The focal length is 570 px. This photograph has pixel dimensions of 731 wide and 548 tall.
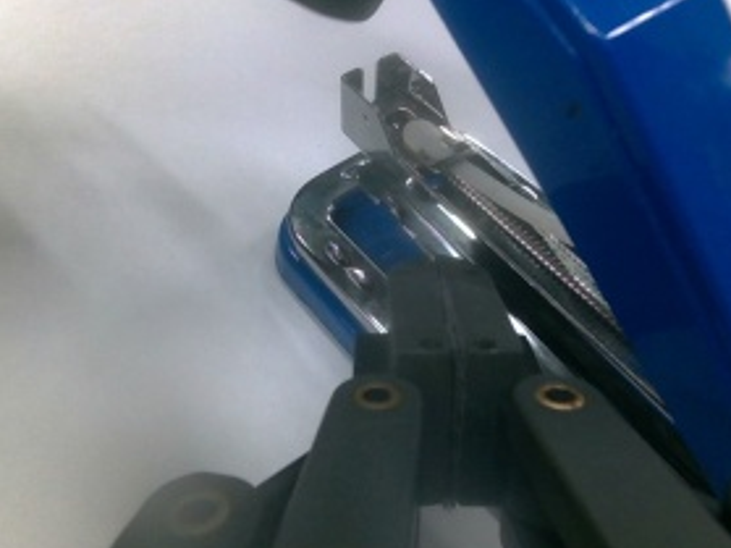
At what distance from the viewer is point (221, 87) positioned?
18.0 cm

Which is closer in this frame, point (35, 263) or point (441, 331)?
point (441, 331)

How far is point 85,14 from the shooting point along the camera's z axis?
20.8cm

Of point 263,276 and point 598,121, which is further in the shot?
point 263,276

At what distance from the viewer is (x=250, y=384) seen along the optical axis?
0.12 meters

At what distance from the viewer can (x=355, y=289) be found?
11.4cm

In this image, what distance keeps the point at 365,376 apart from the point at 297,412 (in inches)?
2.00

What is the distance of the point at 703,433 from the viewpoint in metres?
0.07

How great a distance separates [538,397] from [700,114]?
0.117ft

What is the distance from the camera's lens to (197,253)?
0.14 m

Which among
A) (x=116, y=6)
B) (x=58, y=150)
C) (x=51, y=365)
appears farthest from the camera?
(x=116, y=6)

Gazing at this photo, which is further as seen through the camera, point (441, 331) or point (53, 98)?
point (53, 98)

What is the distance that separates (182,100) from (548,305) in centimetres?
13.4

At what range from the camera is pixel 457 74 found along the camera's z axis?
0.18 m

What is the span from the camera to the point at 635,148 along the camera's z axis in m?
0.06

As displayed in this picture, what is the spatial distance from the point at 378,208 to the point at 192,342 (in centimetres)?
5.0

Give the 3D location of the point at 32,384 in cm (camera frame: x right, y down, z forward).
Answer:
(-7.0, 2.3, 12.2)

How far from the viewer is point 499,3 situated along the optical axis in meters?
0.07

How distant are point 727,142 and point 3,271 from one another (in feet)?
0.49

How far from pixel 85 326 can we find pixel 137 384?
0.02 m

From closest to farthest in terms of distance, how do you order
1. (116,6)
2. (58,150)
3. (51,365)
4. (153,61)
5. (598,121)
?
(598,121) < (51,365) < (58,150) < (153,61) < (116,6)

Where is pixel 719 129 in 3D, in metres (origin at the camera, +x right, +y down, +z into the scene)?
(0.039, -0.016, 0.061)

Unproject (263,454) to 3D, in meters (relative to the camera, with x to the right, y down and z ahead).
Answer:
(-0.020, 0.035, 0.111)
